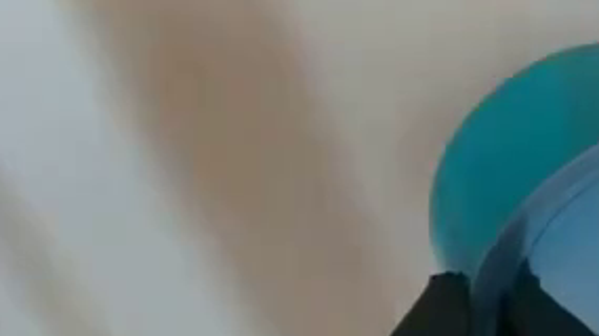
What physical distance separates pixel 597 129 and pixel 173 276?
0.320 ft

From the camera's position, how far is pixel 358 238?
0.152 m

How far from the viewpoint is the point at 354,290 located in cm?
15.6

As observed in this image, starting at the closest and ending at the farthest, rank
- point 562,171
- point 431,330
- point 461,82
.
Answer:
point 431,330 < point 562,171 < point 461,82

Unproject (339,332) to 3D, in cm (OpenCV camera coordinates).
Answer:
(1.0, 3.9, 15.9)

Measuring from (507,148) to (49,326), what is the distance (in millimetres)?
112

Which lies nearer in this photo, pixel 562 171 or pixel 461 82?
pixel 562 171

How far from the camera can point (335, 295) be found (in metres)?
0.156

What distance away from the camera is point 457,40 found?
0.449 feet

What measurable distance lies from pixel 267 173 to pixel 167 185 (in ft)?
0.072

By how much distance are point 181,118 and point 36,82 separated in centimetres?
3.0

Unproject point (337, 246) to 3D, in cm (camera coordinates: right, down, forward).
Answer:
(0.9, 1.8, 15.3)

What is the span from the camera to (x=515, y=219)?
104 millimetres

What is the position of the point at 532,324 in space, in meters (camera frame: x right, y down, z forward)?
(0.029, 0.019, 0.079)

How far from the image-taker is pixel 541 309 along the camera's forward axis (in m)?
0.084

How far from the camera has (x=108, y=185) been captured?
0.501ft

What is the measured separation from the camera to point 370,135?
0.473 feet

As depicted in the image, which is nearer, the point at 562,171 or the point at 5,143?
the point at 562,171

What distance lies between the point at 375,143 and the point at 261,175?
2.5 centimetres

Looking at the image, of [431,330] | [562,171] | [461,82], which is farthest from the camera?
[461,82]

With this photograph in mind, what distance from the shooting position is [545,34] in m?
0.135

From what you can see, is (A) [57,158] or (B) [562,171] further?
(A) [57,158]
